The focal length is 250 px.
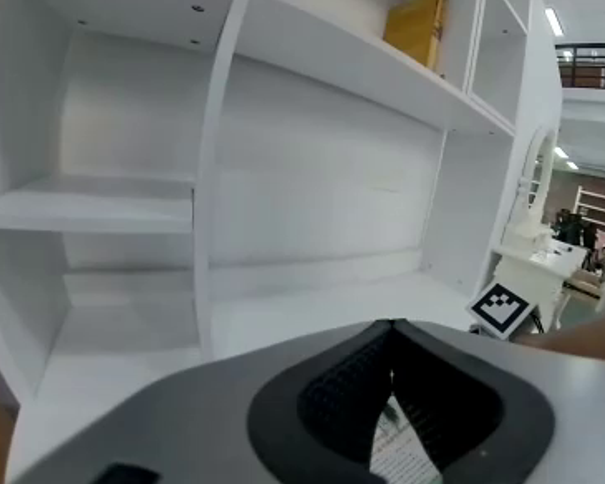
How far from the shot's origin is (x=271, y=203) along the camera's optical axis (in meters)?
0.56

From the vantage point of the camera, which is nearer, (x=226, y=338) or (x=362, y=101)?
(x=226, y=338)

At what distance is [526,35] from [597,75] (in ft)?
14.08

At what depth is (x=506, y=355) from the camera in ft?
0.19

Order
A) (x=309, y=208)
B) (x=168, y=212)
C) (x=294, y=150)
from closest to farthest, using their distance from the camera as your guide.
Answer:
(x=168, y=212) < (x=294, y=150) < (x=309, y=208)

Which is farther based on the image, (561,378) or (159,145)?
(159,145)

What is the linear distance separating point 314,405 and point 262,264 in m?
0.55

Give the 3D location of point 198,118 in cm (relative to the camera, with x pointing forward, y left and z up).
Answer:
(43.0, 19.9, 21.1)

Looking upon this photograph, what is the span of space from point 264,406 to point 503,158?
0.78 meters

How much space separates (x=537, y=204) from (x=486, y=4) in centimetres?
178.4

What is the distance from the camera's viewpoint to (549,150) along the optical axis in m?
1.18

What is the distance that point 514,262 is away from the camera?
42.36 inches

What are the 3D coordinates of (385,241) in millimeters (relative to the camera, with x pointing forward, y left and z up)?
(741, -249, -2)

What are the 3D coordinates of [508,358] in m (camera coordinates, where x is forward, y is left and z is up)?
(0.057, -0.058, -0.039)

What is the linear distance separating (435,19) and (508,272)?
1.37 meters

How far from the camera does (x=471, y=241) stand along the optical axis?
65.1 cm

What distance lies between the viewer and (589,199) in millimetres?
2998

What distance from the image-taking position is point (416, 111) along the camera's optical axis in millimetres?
545

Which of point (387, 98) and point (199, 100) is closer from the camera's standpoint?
point (199, 100)

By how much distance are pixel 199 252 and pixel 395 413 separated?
34.6 cm

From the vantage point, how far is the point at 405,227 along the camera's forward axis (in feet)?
2.49

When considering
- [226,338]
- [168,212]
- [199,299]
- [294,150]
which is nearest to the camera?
[168,212]

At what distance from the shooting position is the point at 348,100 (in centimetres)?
53.3
